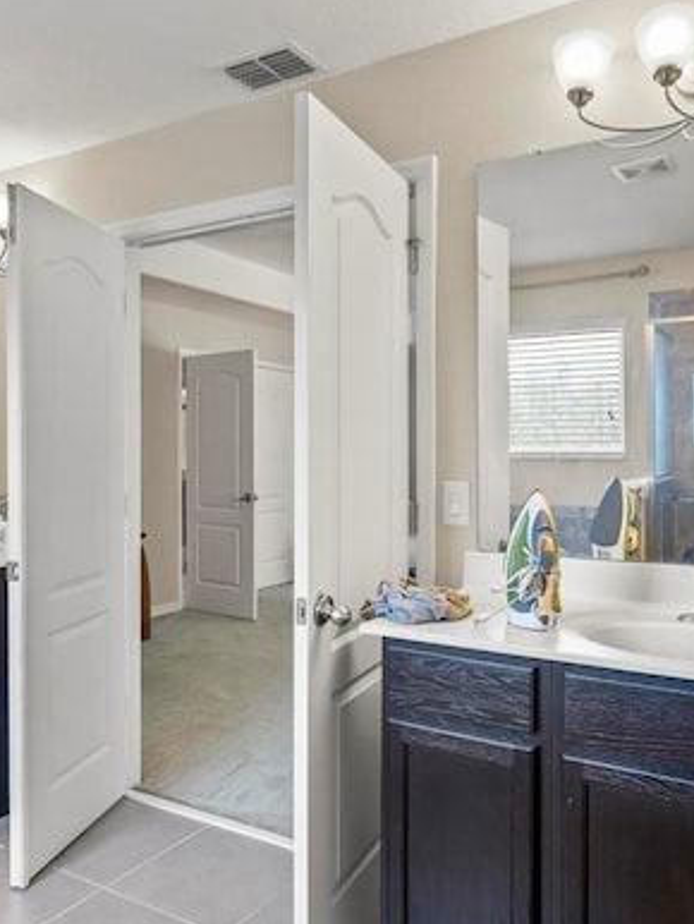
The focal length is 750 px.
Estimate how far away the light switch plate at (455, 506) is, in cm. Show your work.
Endpoints: (456, 480), (455, 527)
Real size: about 13.8 cm
Size in pixels = sqrt((456 - 455)^2 + (527 - 480)^2) = 47 px
Depth = focal length * real size / size in pixels = 750 * 13.8 / 47 = 220.2 cm
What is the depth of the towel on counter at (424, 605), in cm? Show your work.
Endpoints: (373, 597), (470, 614)
Real size: about 23.3 cm
Size in pixels = sqrt((470 - 373)^2 + (614 - 597)^2) = 98 px
Depth = focal length * real size / size in pixels = 750 * 23.3 / 98 = 178.3 cm
